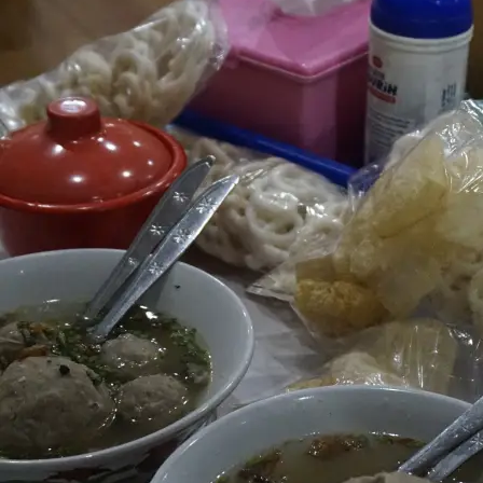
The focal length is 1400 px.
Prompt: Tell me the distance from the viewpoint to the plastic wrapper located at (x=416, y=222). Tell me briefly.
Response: The camera is 33.1 inches from the plastic wrapper located at (x=416, y=222).

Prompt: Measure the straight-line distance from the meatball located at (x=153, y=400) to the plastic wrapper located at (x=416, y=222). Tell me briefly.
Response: approx 7.8 inches

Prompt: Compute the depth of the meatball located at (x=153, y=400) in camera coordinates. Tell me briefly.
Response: The meatball located at (x=153, y=400) sits about 29.4 inches away.

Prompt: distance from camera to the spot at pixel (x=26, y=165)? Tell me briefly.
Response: That's 35.2 inches.

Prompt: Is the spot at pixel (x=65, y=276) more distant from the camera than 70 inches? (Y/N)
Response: N.

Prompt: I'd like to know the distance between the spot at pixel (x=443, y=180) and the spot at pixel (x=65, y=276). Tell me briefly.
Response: I'd say 9.1 inches.

